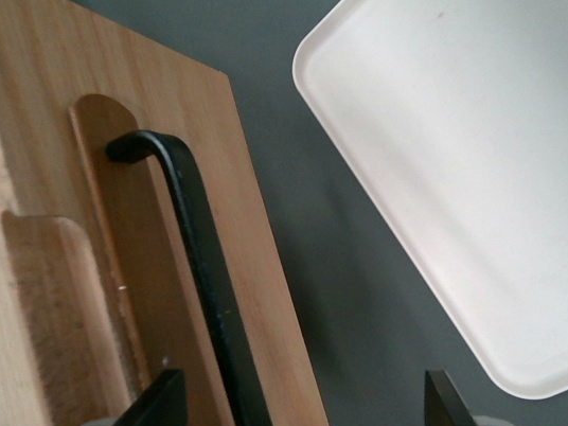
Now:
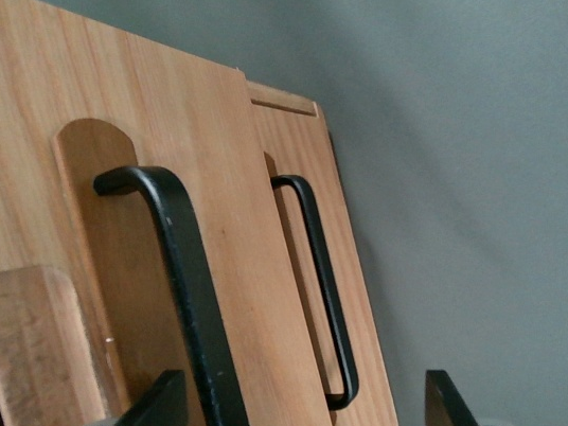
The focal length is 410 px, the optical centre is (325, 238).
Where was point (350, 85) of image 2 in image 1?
hidden
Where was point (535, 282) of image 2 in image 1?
hidden
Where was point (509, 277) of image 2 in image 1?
hidden
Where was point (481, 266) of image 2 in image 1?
hidden
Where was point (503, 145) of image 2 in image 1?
hidden
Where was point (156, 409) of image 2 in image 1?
on the gripper
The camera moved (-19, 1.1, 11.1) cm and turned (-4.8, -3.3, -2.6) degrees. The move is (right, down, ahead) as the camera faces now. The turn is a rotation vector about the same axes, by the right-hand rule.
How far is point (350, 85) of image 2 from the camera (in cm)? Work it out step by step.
Same point in image 1: hidden, so can't triangulate
Depth ~ 38.1 cm
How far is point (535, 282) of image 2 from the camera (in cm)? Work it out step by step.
Same point in image 1: hidden, so can't triangulate
Depth ~ 33.3 cm
